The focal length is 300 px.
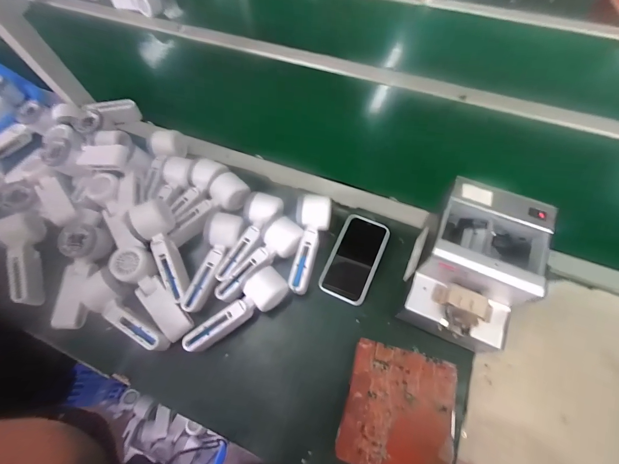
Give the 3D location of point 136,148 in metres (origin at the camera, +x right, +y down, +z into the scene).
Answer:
(-0.310, -0.149, 0.530)

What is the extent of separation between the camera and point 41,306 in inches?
18.38

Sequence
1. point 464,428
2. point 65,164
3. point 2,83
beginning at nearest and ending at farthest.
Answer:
point 464,428 → point 65,164 → point 2,83

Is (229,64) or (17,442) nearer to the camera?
(17,442)

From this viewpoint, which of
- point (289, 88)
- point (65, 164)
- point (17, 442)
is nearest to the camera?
point (17, 442)

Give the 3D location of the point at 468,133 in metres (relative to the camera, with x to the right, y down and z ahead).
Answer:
(0.421, -0.261, 0.784)

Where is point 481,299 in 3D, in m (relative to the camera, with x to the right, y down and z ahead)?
(0.209, 0.082, 0.359)

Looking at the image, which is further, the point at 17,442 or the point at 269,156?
the point at 269,156

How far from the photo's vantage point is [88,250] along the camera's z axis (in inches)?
18.42

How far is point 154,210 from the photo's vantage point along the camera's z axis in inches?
17.82

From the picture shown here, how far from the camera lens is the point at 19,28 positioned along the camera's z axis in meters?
0.488

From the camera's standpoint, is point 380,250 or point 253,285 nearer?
point 253,285

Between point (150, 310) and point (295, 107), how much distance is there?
3.175 ft

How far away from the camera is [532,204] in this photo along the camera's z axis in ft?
1.181

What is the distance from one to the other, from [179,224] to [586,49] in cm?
176.9

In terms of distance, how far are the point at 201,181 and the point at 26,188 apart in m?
0.301

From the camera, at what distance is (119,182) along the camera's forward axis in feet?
1.694

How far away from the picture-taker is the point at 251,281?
1.432 feet

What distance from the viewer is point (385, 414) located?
0.367 metres

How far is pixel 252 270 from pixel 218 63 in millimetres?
780

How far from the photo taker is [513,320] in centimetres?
42.8

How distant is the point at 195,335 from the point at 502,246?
0.453 meters

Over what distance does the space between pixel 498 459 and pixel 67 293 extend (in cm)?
65.3
